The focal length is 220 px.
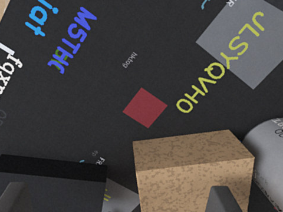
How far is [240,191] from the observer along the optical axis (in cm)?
15.0

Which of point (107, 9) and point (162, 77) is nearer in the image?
point (107, 9)

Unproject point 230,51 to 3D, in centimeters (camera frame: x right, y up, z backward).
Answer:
(5.8, 3.6, -14.8)

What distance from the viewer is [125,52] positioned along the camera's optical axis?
141mm

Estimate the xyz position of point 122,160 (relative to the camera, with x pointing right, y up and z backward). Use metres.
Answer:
(-0.016, -0.044, -0.175)

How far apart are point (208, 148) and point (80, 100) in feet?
0.312

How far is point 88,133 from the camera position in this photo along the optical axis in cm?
16.2

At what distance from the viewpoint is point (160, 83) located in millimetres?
152

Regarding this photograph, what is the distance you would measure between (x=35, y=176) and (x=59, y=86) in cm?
6.8

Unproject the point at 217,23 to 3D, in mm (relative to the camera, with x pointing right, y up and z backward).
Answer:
(47, 52, -140)

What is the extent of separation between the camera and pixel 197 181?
0.470ft

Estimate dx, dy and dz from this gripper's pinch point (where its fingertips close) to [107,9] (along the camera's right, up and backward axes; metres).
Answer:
(-0.007, 0.113, 0.001)

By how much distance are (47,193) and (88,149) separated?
0.043m

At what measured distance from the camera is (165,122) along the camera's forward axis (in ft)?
0.541

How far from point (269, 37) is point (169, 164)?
10.4 centimetres

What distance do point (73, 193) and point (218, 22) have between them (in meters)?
0.156

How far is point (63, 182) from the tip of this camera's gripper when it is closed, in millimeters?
50

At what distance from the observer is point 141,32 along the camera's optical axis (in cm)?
13.7

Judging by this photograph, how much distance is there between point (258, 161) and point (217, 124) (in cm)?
3.6

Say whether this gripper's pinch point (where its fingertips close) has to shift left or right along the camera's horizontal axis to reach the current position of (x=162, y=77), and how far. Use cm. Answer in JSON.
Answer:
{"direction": "right", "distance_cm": 2.8}

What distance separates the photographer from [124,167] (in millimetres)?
178

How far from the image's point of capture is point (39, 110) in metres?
0.151
